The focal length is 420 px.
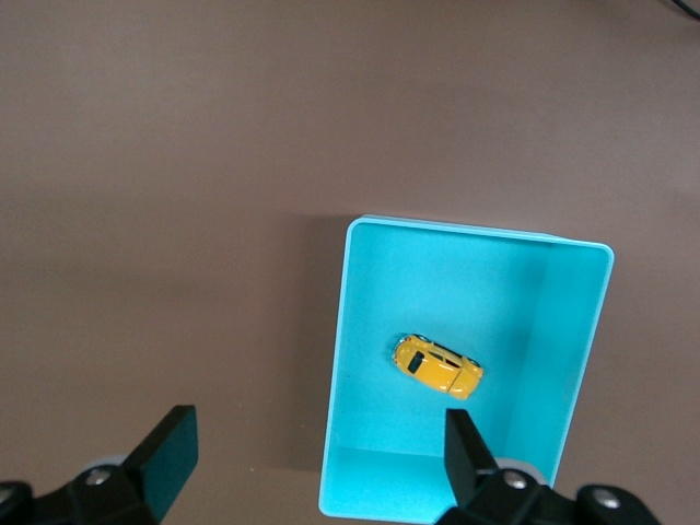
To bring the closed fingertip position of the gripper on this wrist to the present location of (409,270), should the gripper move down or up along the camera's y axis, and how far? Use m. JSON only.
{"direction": "up", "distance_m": 0.052}

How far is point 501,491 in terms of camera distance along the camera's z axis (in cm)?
10.0

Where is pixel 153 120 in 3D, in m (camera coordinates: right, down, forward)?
(-0.211, -0.152, 0.446)

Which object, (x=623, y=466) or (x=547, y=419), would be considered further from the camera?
(x=623, y=466)

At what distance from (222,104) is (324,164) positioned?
0.123 metres

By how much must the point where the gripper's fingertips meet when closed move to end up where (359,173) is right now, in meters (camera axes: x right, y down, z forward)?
(0.018, -0.158, 0.294)

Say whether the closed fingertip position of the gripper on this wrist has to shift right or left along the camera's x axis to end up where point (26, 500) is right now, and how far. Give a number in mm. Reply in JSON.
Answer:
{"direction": "left", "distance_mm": 67}

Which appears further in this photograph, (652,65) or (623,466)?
(623,466)

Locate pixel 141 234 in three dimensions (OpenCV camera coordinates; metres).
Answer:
(-0.238, -0.033, 0.475)

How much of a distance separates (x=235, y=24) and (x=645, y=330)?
57.1 cm

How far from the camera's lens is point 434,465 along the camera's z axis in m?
0.529

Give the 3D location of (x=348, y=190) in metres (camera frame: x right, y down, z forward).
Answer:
(-0.005, -0.080, 0.462)

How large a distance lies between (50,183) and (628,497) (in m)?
0.558

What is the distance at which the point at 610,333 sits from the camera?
500 millimetres

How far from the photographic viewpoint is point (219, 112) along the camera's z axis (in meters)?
0.443

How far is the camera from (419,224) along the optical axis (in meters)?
0.378

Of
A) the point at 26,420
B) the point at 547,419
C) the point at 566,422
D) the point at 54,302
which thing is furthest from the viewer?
the point at 26,420

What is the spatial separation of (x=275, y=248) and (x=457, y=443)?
1.238 feet

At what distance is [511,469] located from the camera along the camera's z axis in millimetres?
109

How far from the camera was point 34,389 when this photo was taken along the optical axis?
52.3cm

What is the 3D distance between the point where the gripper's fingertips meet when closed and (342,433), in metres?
0.402

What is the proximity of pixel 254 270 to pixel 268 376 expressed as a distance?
13.5 centimetres

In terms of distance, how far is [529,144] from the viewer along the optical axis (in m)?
0.449

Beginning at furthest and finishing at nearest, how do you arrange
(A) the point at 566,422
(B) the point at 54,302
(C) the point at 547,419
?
(B) the point at 54,302
(C) the point at 547,419
(A) the point at 566,422

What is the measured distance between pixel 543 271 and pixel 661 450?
0.294 meters

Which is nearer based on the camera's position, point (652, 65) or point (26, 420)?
point (652, 65)

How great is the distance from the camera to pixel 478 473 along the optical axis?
11.3cm
